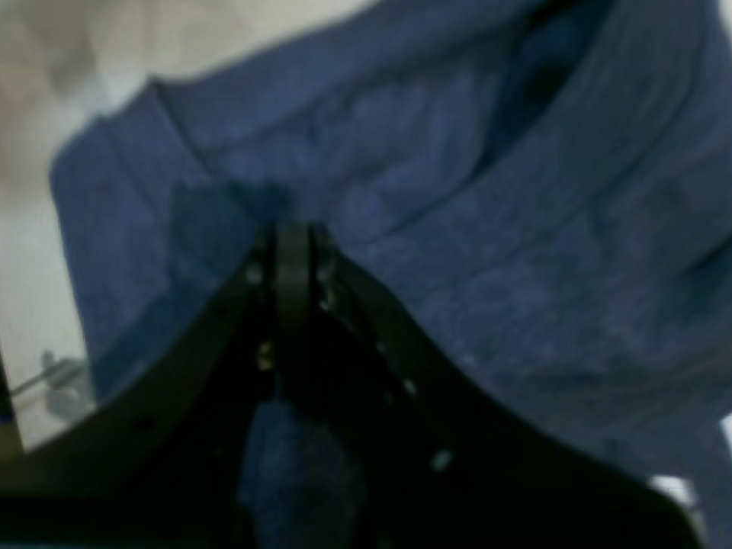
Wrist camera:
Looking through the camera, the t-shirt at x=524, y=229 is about 0.136 m away.
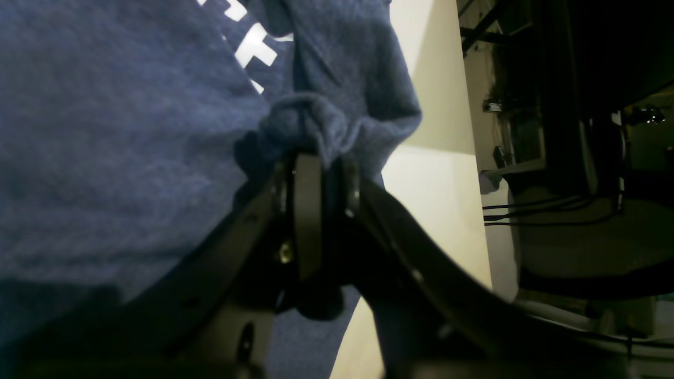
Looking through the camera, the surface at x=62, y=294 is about 0.100 m away.
